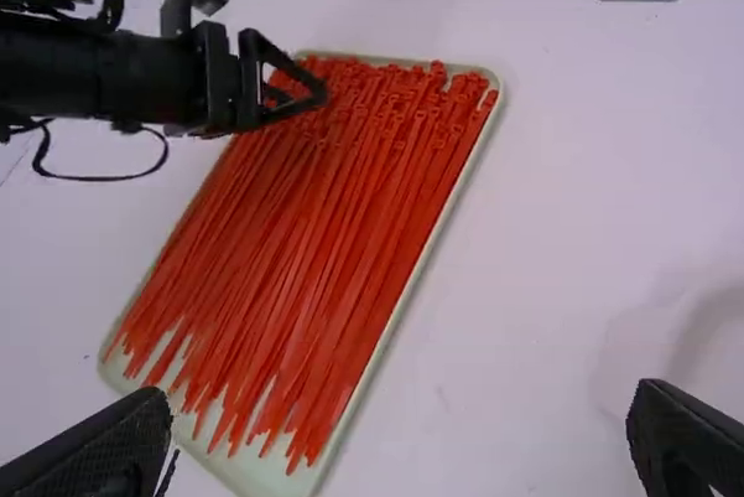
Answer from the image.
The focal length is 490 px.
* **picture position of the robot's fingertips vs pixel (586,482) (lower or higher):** higher
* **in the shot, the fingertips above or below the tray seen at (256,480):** above
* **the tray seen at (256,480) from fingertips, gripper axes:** 99 mm left / 226 mm down / 154 mm forward
